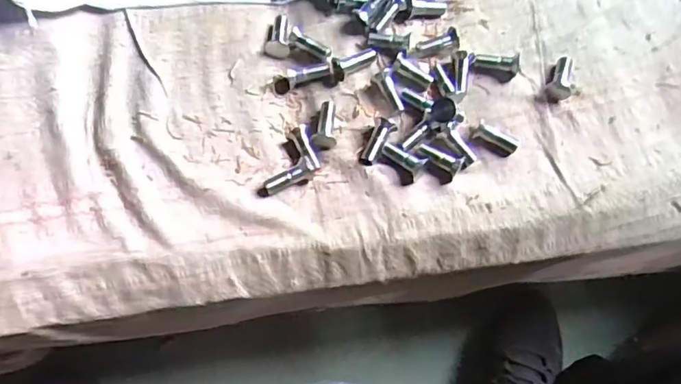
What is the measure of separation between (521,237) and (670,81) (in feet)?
0.634

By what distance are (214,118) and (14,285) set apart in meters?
0.182

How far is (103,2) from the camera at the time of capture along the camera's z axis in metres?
0.459

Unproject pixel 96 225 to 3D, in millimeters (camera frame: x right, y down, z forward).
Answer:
(-175, 24, 392)

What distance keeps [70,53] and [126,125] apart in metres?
0.085

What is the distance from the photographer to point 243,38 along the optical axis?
0.455m

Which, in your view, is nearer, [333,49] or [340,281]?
[340,281]

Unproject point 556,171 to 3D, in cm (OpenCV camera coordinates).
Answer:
(16.8, -1.6, 42.4)

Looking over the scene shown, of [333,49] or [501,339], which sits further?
[501,339]

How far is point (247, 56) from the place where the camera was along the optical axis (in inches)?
17.74

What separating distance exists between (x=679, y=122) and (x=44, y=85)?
0.510 m

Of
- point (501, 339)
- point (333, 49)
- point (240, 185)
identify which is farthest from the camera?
point (501, 339)

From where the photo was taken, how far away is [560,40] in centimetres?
47.0

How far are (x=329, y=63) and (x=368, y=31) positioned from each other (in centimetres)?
4.7

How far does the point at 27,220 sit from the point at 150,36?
0.174 m

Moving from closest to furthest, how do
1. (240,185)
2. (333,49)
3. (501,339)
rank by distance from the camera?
(240,185), (333,49), (501,339)

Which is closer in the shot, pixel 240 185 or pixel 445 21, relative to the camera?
pixel 240 185

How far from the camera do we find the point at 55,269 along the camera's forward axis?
37.4 centimetres

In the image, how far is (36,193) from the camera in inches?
15.70

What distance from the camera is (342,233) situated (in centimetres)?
39.6

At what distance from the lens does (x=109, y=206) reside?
1.304ft

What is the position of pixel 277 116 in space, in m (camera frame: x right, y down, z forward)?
(-0.050, -0.060, 0.434)

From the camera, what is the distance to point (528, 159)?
1.399 ft
